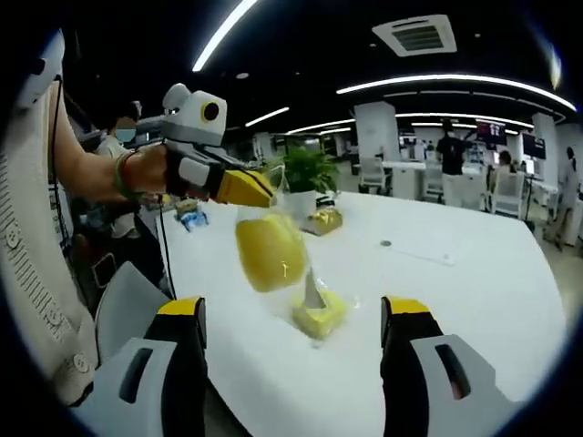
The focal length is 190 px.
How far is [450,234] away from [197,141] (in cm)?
79.1

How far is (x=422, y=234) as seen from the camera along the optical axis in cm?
58.8

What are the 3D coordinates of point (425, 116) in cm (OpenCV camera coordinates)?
(387.5, -289.2, 407.7)

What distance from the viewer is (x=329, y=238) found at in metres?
0.68

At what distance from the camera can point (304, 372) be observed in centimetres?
22.5

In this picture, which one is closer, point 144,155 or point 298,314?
point 144,155

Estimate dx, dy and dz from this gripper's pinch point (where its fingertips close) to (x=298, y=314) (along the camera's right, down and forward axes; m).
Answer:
(-0.001, 0.129, 0.200)

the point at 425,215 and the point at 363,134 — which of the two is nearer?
the point at 425,215

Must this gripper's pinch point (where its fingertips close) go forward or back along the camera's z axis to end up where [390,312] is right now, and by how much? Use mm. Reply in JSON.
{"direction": "back", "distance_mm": 48}

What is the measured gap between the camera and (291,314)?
1.179 ft

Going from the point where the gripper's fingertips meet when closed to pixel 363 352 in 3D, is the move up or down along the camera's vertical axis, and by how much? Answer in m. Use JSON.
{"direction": "down", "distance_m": 0.170}

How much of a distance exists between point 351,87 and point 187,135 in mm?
4536

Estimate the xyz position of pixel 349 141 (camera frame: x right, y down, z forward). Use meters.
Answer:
(1.636, -2.164, 5.142)

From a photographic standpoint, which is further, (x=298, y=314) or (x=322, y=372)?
(x=298, y=314)

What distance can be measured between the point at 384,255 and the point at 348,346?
32.4 centimetres

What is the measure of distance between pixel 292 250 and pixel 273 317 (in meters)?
0.26

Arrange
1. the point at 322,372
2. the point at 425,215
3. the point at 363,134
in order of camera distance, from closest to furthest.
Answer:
the point at 322,372, the point at 425,215, the point at 363,134

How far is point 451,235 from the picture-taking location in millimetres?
530

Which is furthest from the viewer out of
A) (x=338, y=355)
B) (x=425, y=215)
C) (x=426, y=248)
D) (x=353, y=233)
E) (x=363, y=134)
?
(x=363, y=134)

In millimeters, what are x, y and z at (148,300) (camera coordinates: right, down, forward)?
(-320, 188, 304)

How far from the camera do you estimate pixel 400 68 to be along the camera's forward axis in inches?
97.26

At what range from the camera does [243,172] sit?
17.8cm

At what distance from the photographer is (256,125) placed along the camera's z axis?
515.8 centimetres

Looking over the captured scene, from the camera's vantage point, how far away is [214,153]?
20.7cm

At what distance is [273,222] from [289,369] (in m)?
0.25

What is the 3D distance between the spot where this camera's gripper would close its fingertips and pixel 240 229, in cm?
9.3

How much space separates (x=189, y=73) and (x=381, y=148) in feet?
15.84
